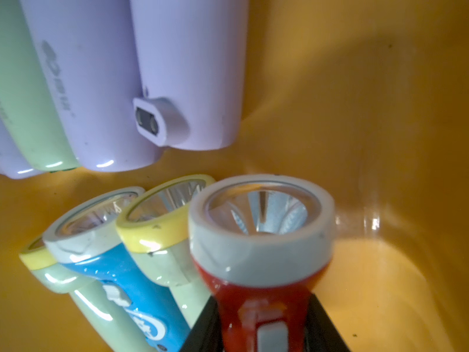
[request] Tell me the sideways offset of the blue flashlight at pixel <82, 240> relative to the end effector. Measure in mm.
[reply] It comes to 77 millimetres to the left.
